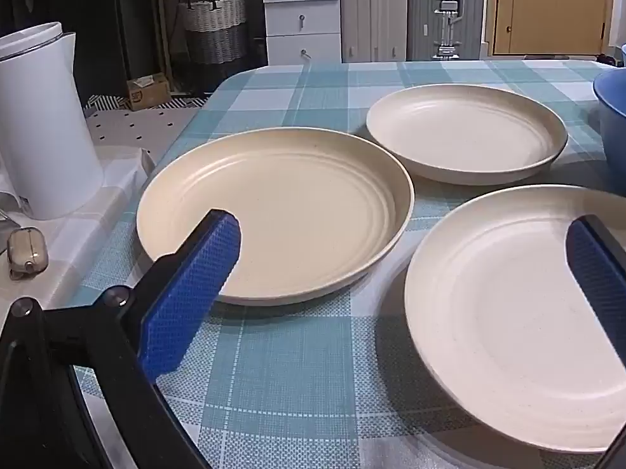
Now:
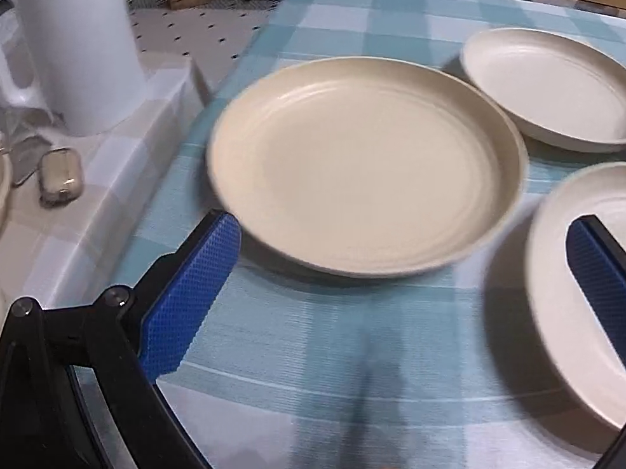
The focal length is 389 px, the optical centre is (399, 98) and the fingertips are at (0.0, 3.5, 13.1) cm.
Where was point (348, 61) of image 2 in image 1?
[261, 133]
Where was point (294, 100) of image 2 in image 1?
[213, 171]
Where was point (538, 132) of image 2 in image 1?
[442, 174]
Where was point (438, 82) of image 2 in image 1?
[341, 142]
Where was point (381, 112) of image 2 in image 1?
[290, 175]
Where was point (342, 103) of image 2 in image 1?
[255, 169]
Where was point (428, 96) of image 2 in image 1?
[332, 155]
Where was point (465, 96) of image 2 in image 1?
[365, 151]
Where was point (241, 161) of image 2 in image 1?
[166, 223]
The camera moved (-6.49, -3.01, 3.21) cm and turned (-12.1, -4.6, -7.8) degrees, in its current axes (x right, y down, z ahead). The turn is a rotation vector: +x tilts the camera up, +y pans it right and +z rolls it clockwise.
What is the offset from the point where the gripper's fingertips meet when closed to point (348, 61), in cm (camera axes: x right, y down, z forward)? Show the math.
In image 1: (261, 133)
Lens distortion: too large to triangulate
Depth by eye ≈ 37.2 cm
Right of the camera = (x − centre x) × depth ÷ focal length = (348 − 399) × 37.2 ÷ 389 = -4.9 cm
Down from the camera = (y − centre y) × depth ÷ focal length = (61 − 98) × 37.2 ÷ 389 = -3.5 cm
From the fingertips = (right, down, depth) − fingertips = (-4.9, -3.5, 37.2) − (0.0, 3.5, 13.1) = (-4.9, -7.0, 24.1) cm
If I closed now, would that point be between the fingertips? no
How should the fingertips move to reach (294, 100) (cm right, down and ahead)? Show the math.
In image 1: (213, 171)
Lens distortion: too large to triangulate
Depth by eye ≈ 34.2 cm
Right of the camera ≈ -9.5 cm
Down from the camera ≈ 0.2 cm
From the fingertips = (right, down, depth) − fingertips = (-9.5, 0.2, 34.2) − (0.0, 3.5, 13.1) = (-9.5, -3.3, 21.1) cm
If I closed now, would that point be between the fingertips? no
